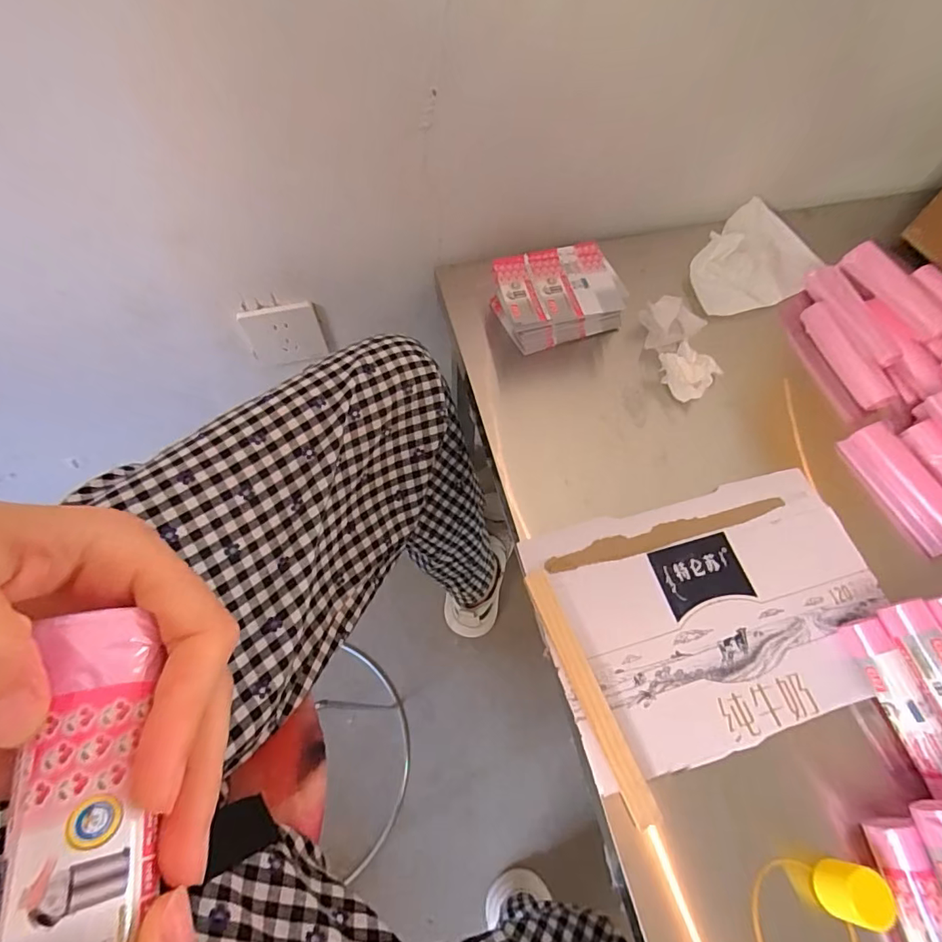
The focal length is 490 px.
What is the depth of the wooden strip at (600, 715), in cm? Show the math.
Edge pixels: (530, 571), (652, 826)
True span ≈ 20.2 cm
Span in pixels = √((652 − 530)² + (826 − 571)²) = 283 px
Depth = focal length × true span ÷ span in pixels = 490 × 20.2 ÷ 283 = 35.0 cm
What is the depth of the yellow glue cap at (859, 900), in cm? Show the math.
Edge pixels: (810, 881), (897, 909)
True span ≈ 5.5 cm
Span in pixels = √((897 − 810)² + (909 − 881)²) = 91 px
Depth = focal length × true span ÷ span in pixels = 490 × 5.5 ÷ 91 = 29.6 cm
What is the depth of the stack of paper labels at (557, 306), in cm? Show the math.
Edge pixels: (494, 313), (619, 277)
True span ≈ 13.0 cm
Span in pixels = √((619 − 494)² + (313 − 277)²) = 130 px
Depth = focal length × true span ÷ span in pixels = 490 × 13.0 ÷ 130 = 49.0 cm
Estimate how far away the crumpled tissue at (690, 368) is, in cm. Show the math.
Edge pixels: (661, 351), (696, 400)
True span ≈ 5.8 cm
Span in pixels = √((696 − 661)² + (400 − 351)²) = 60 px
Depth = focal length × true span ÷ span in pixels = 490 × 5.8 ÷ 60 = 47.4 cm
